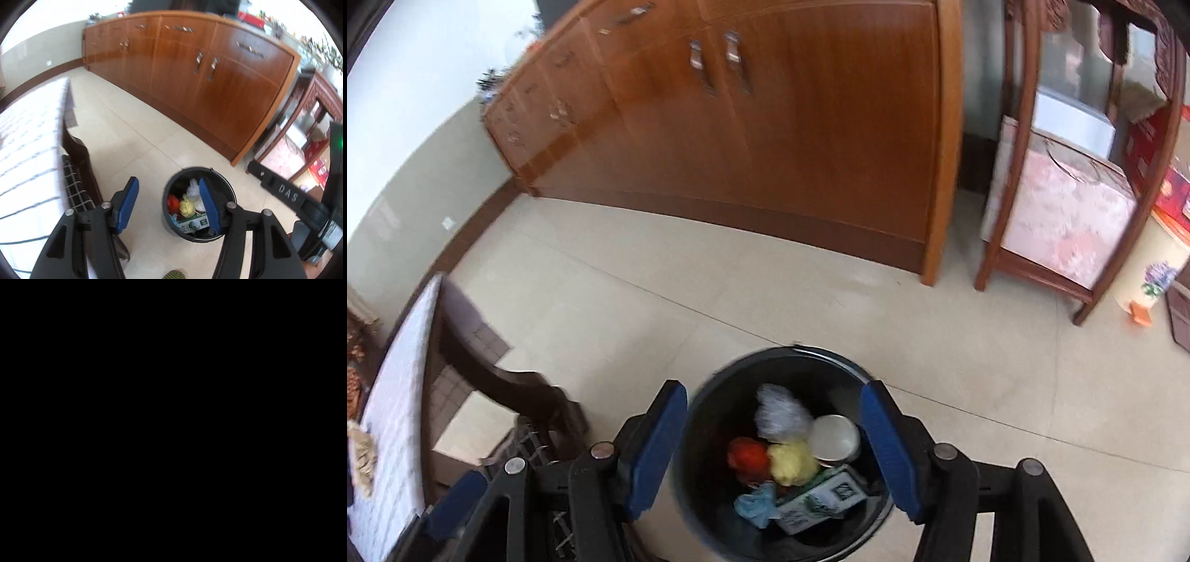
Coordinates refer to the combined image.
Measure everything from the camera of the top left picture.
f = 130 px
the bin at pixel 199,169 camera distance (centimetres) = 42
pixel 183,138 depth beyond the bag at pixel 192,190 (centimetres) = 43
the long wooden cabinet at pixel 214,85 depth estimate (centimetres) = 60
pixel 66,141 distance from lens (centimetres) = 40
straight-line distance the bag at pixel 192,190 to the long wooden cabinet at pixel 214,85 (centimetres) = 52
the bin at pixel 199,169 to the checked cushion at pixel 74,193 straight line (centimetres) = 47
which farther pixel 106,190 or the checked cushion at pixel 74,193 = pixel 106,190
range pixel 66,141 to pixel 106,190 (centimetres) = 29
